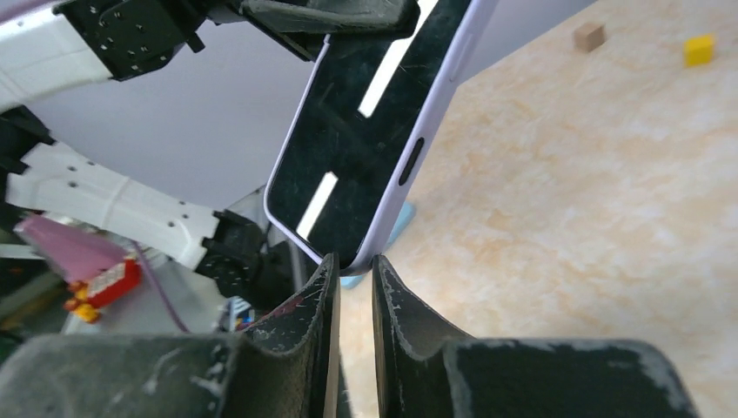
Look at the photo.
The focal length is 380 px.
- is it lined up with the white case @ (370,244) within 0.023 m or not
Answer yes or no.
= Yes.
